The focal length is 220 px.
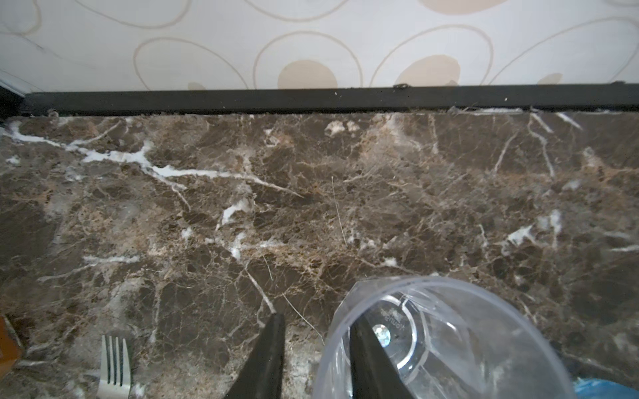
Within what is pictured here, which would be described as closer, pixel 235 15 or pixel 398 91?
pixel 235 15

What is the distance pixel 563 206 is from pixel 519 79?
0.116 meters

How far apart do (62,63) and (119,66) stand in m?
0.050

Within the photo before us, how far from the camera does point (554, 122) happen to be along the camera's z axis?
0.180 m

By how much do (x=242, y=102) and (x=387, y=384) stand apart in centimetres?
21.8

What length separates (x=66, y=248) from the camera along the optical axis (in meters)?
0.182

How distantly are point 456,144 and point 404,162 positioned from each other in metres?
0.044

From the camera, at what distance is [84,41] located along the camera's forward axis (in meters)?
0.181

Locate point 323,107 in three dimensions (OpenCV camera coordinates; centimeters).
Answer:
(0.6, -7.8, 20.3)

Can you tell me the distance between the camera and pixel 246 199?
0.181 m

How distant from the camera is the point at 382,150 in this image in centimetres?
18.3

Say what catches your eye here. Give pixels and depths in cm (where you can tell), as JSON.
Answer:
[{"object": "fork", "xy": [114, 362], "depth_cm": 16.1}, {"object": "lone clear glass", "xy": [449, 345]}]

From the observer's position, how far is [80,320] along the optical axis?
0.170 m

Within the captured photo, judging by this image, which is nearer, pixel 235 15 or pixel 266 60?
pixel 235 15

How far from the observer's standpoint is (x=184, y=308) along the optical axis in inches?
6.59

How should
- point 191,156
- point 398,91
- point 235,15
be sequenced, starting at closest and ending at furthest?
point 235,15 < point 191,156 < point 398,91

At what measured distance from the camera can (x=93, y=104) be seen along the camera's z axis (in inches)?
8.57

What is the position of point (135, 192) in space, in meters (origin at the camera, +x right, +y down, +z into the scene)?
(-0.153, -0.006, 0.188)
